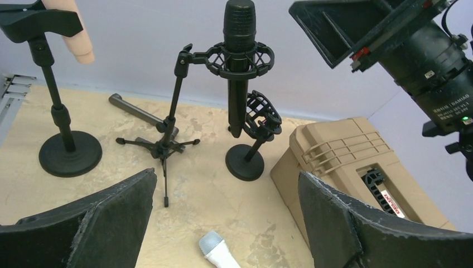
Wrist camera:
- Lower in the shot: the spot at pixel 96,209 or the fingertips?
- The spot at pixel 96,209.
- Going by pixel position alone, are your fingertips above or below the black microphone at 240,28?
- Below.
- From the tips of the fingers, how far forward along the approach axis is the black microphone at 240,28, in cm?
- Roughly 23.1 cm.
